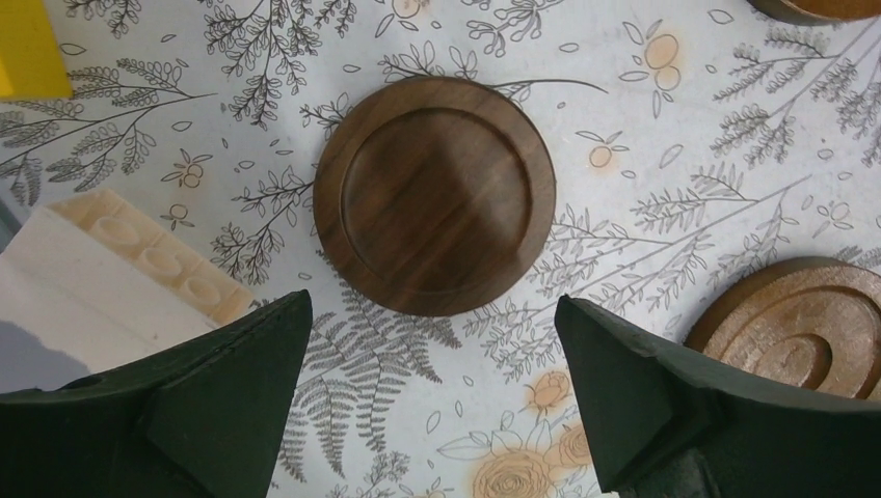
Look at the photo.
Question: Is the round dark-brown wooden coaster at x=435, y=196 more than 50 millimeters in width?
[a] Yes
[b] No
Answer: a

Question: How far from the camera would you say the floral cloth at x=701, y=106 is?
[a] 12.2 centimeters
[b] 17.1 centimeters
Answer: b

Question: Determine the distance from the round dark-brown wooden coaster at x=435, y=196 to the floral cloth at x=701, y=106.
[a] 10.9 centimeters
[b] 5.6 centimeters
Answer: a

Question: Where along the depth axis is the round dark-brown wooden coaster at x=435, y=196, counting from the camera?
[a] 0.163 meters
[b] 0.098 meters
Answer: a

